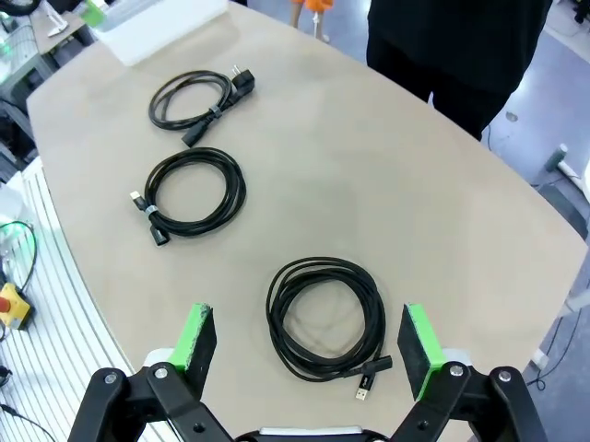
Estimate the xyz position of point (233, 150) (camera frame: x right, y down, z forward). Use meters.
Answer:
(-0.098, -0.120, 0.499)

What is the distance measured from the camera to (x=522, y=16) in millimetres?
374

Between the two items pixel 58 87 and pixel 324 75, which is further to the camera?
pixel 58 87

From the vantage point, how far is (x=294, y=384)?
1.163 ft

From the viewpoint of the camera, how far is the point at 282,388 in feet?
1.16

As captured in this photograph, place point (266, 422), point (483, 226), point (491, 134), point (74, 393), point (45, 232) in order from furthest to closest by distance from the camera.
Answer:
point (491, 134), point (45, 232), point (74, 393), point (483, 226), point (266, 422)

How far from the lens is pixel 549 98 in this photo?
163.2 centimetres

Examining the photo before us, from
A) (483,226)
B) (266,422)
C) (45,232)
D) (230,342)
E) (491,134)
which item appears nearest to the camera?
(266,422)

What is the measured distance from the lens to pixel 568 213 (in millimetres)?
882

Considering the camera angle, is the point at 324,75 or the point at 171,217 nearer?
the point at 171,217

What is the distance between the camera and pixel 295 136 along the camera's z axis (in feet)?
1.64

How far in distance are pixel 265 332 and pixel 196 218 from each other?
0.612 feet

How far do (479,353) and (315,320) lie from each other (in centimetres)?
20.8

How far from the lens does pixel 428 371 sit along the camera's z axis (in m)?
0.10

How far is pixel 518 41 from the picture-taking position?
42.5 centimetres

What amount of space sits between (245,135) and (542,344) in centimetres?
138.8

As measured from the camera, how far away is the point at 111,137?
547 mm

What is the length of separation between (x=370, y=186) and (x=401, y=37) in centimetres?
36.8

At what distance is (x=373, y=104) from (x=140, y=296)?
18.13 inches

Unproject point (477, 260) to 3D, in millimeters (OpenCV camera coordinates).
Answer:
(236, 42, 394)

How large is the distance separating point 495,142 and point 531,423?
1.83m

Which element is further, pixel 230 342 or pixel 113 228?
pixel 113 228

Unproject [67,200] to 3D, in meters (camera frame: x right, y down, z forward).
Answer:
(-0.410, -0.050, 0.499)
